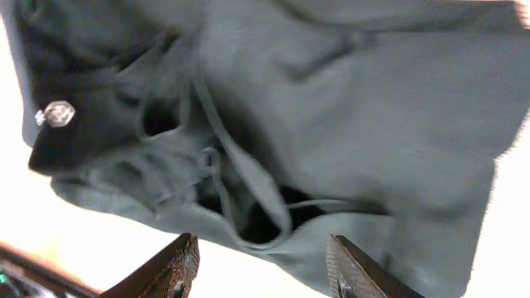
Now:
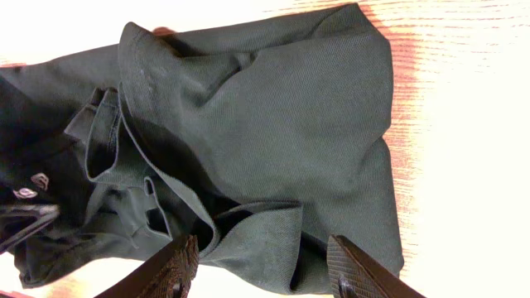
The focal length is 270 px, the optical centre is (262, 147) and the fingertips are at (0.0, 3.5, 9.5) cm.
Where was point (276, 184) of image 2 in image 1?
[364, 184]
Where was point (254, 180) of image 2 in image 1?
[338, 176]
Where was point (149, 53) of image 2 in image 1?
[252, 8]
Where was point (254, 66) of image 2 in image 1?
[375, 50]
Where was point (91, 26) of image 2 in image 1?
out of view
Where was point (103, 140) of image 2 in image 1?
[162, 97]
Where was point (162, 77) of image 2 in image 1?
[255, 37]
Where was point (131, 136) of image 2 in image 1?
[200, 98]
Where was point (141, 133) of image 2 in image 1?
[212, 98]
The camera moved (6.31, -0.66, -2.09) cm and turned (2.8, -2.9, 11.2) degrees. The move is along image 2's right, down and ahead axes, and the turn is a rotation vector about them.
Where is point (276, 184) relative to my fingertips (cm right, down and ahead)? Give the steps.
Same point in image 1: (364, 184)
Lens distortion: small
With the camera's turn undone = (364, 184) rotated by (-2.8, 2.9, -11.2) degrees = (387, 176)
Disparity in x = 387 - 276 = 111 px
Pixels from centre = 387 - 262 = 125 px
Depth = (focal length × move right - pixels from centre × move ahead) / disparity = (270 × 6.31 - 125 × (-2.09)) / 111 = (1703.7 - (-261.25)) / 111 = 1964.95 / 111 = 17.7 cm
Right of the camera = (x - centre x) × depth / focal length = (276 - 262) × 17.7 / 270 = 0.9 cm
Down from the camera = (y - centre y) × depth / focal length = (184 - 147) × 17.7 / 270 = 2.4 cm
From the fingertips = (right, down, depth) - fingertips = (0.9, 2.4, 17.7) - (0.0, 3.5, 9.5) = (0.9, -1.1, 8.2) cm
Would the fingertips close on that exact spot? no
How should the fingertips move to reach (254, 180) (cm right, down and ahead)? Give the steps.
Same point in image 1: (338, 176)
Lens distortion: small
With the camera's turn undone = (338, 176) rotated by (-2.8, 2.9, -11.2) degrees = (359, 173)
Disparity in x = 359 - 254 = 105 px
Pixels from centre = 359 - 262 = 97 px
Depth = (focal length × move right - pixels from centre × move ahead) / disparity = (270 × 6.31 - 97 × (-2.09)) / 105 = (1703.7 - (-202.73)) / 105 = 1906.43 / 105 = 18.2 cm
Right of the camera = (x - centre x) × depth / focal length = (254 - 262) × 18.2 / 270 = -0.5 cm
Down from the camera = (y - centre y) × depth / focal length = (180 - 147) × 18.2 / 270 = 2.2 cm
From the fingertips = (right, down, depth) - fingertips = (-0.5, 2.2, 18.2) - (0.0, 3.5, 9.5) = (-0.5, -1.3, 8.7) cm
Would the fingertips close on that exact spot? no
